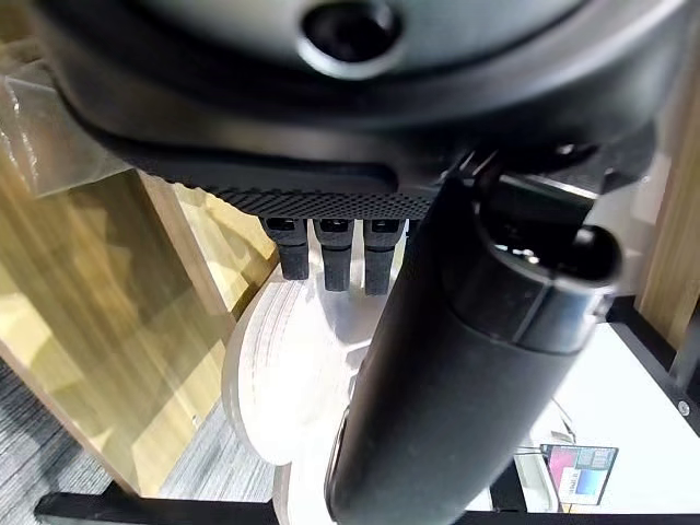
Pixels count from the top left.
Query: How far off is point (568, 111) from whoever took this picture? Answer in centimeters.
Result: ~4.5 centimetres.
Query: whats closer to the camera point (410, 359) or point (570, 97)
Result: Point (570, 97).
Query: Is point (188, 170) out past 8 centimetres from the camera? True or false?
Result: False.
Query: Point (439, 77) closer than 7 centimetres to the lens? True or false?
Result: True.
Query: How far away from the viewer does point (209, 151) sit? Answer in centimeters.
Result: ~5.7 centimetres.
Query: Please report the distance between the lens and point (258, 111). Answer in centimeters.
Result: ~4.9 centimetres.
